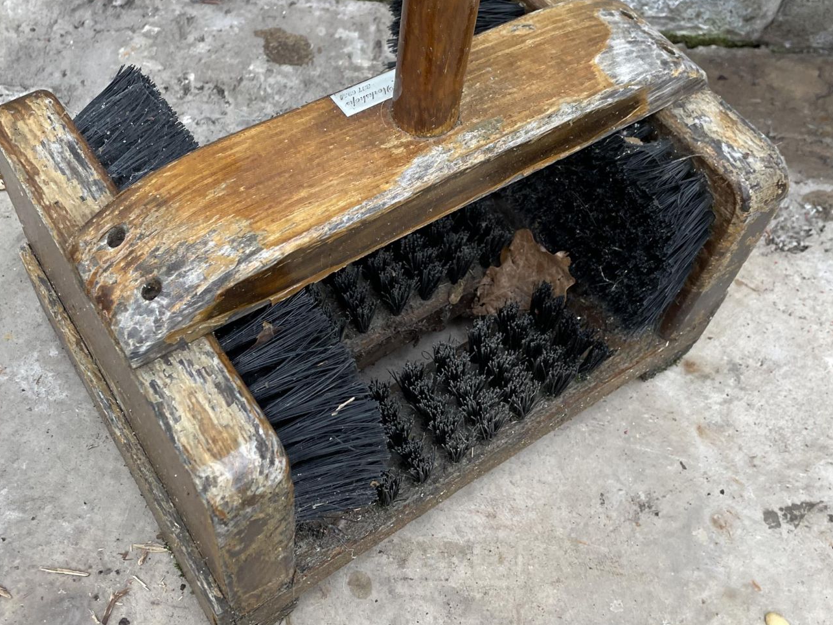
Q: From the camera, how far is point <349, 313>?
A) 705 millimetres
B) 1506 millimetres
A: A)
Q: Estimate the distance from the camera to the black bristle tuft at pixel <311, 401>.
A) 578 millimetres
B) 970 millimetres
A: A)
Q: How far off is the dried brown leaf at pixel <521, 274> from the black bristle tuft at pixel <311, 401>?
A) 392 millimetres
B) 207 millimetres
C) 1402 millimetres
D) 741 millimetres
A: B)
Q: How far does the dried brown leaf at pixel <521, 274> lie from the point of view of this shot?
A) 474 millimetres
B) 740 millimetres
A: B)
